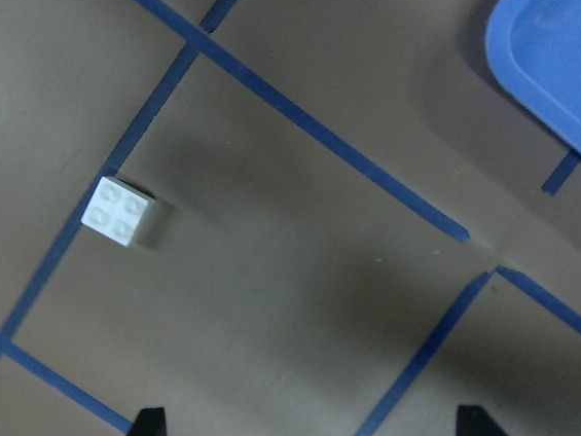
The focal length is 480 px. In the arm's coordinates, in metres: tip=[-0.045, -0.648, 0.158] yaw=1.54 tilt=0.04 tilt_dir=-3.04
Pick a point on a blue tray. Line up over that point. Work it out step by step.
Blue tray: pixel (544, 36)
Where the gripper would land: (297, 308)
Error right in the image ~ 0.159 m
Error up in the image ~ 0.172 m
Image right, in the arm's axes = (cos(yaw), sin(yaw)) = (cos(1.54), sin(1.54)) = (0.031, 1.000)
Image up, in the arm's axes = (-sin(yaw), cos(yaw)) = (-1.000, 0.031)
Move = error right * image right + error up * image up = 0.159 * (0.031, 1.000) + 0.172 * (-1.000, 0.031) = (-0.167, 0.164) m
Target = tip + move = (-0.045, -0.648) + (-0.167, 0.164) = (-0.212, -0.484) m
Length of the move = sqrt((-0.167)**2 + 0.164**2) = 0.234 m
Lined up already (within 0.02 m)? 0.234 >= 0.02, so no
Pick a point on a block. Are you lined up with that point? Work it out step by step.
Block: pixel (116, 208)
Where the gripper would land: (297, 308)
Error right in the image ~ -0.112 m
Error up in the image ~ 0.070 m
Image right, in the arm's axes = (cos(yaw), sin(yaw)) = (cos(1.54), sin(1.54)) = (0.031, 1.000)
Image up, in the arm's axes = (-sin(yaw), cos(yaw)) = (-1.000, 0.031)
Move = error right * image right + error up * image up = -0.112 * (0.031, 1.000) + 0.070 * (-1.000, 0.031) = (-0.073, -0.110) m
Target = tip + move = (-0.045, -0.648) + (-0.073, -0.110) = (-0.118, -0.758) m
Length of the move = sqrt((-0.073)**2 + (-0.110)**2) = 0.132 m
Lined up (within 0.02 m)? 0.132 >= 0.02, so no
